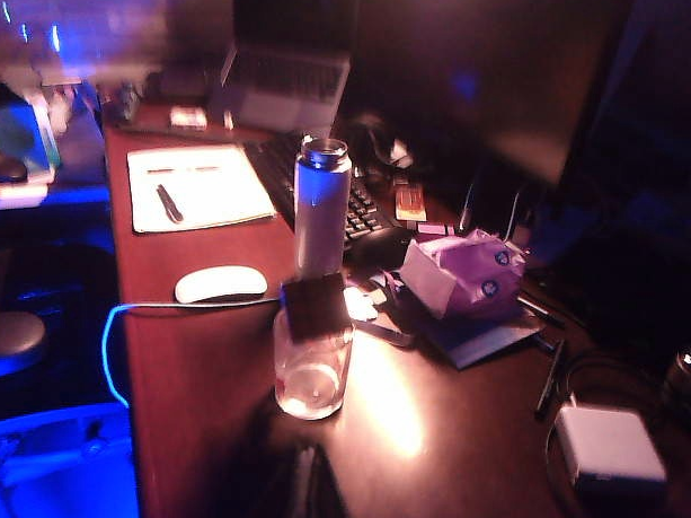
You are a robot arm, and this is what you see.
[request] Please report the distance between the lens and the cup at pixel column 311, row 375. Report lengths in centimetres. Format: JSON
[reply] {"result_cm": 48.5}
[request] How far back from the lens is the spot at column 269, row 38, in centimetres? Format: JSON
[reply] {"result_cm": 128.2}
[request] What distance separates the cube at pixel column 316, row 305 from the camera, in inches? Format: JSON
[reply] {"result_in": 18.0}
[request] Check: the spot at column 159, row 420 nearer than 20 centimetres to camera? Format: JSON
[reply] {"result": false}
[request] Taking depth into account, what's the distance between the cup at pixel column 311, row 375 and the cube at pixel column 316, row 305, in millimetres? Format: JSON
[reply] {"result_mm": 73}
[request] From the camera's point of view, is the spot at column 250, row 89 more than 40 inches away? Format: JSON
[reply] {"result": true}
